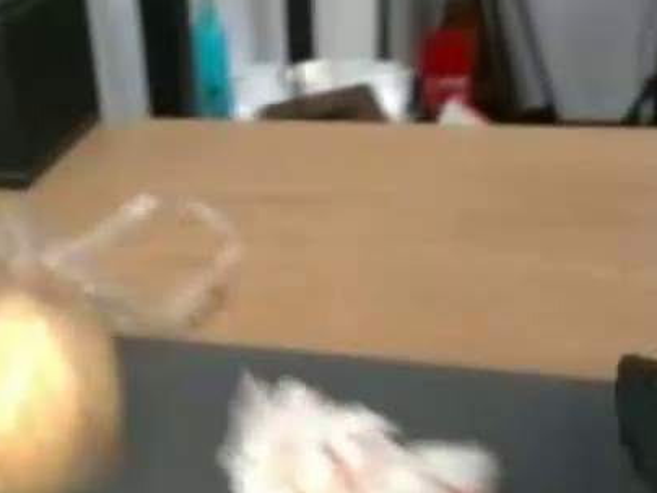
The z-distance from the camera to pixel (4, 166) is 0.529 meters.
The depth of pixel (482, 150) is 0.532 meters.
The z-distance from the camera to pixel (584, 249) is 0.426 meters.
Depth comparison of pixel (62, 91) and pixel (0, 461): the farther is pixel (62, 91).
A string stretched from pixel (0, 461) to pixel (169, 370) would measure 0.096 meters.
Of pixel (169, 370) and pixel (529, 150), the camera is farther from pixel (529, 150).
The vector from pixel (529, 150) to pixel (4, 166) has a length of 0.348 meters.
